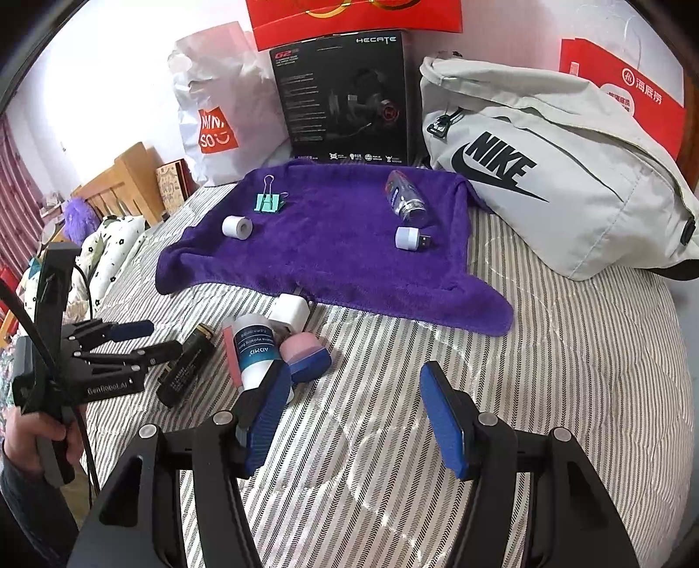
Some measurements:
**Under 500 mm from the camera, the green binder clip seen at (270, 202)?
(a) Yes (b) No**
(a) Yes

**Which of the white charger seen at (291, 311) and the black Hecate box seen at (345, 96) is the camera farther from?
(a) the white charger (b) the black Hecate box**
(b) the black Hecate box

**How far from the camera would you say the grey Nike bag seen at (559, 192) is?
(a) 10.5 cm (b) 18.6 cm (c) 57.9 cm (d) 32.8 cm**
(b) 18.6 cm

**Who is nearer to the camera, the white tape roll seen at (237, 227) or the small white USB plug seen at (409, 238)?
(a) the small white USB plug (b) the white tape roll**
(a) the small white USB plug

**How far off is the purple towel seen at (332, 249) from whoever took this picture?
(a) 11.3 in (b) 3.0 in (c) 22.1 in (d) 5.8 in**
(a) 11.3 in

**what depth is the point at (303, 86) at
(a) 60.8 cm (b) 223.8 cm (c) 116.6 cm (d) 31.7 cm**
(d) 31.7 cm

